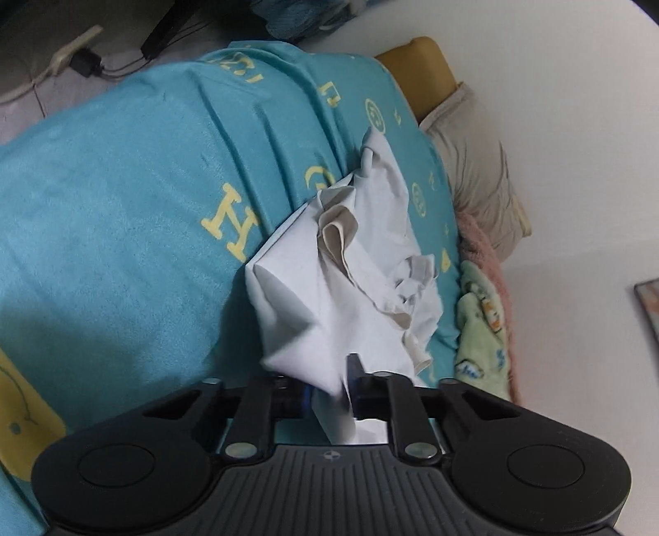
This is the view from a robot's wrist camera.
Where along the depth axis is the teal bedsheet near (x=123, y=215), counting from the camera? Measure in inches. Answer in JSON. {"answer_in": 5.3}
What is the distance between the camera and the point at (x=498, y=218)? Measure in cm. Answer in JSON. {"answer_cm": 98.1}
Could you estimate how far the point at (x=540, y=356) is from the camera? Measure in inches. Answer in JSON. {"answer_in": 36.4}
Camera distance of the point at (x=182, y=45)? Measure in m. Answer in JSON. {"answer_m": 0.583}
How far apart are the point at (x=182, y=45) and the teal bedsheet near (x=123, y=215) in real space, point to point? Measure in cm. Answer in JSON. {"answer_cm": 84.5}
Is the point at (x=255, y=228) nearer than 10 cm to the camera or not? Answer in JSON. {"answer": false}
